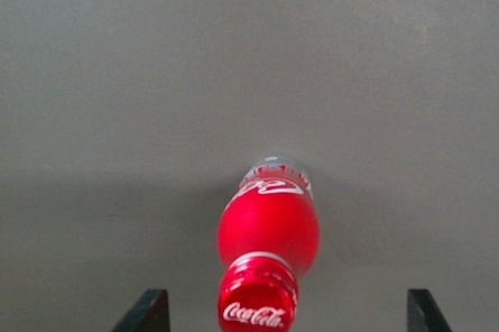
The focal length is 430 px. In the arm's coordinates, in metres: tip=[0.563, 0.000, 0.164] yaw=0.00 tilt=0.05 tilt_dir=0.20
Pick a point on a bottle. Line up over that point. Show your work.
Bottle: at (268, 231)
Where the gripper would land: (283, 299)
Offset right in the image: about -0.006 m
Offset up in the image: about 0.019 m
Image right, in the arm's axes = (cos(yaw), sin(yaw)) = (cos(0.00), sin(0.00)) = (1.000, 0.000)
Image up, in the arm's axes = (-sin(yaw), cos(yaw)) = (0.000, 1.000)
Move = offset right * image right + offset up * image up = -0.006 * (1.000, 0.000) + 0.019 * (0.000, 1.000) = (-0.006, 0.019) m
Target = tip + move = (0.563, 0.000) + (-0.006, 0.019) = (0.557, 0.019) m
Length of the move = sqrt((-0.006)^2 + 0.019^2) = 0.01992 m
Already lined up (within 0.02 m)? 0.01992 < 0.02, so yes
